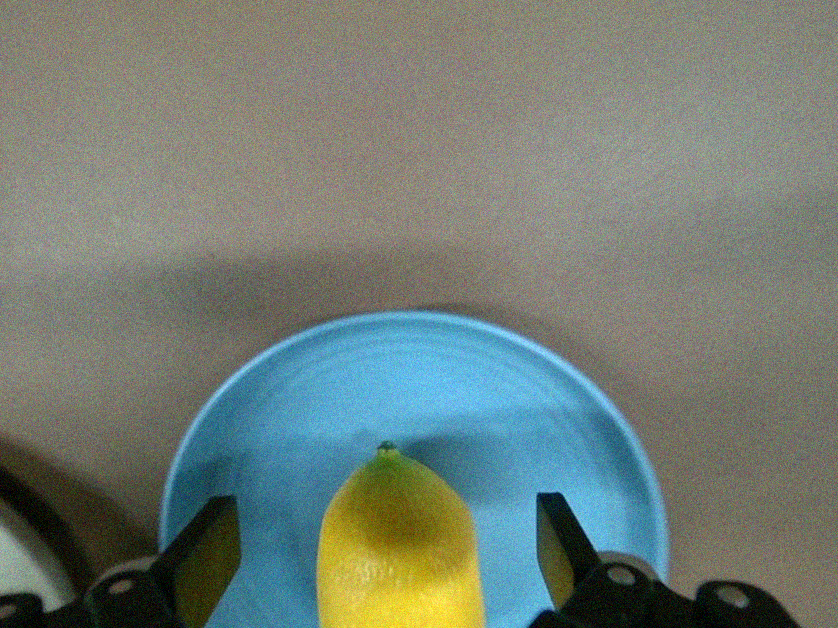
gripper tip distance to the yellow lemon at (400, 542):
0.5 inches.
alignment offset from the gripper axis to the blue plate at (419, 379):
Right by 0.4 inches, then up by 1.2 inches.
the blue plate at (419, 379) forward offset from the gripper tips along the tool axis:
1.7 inches.
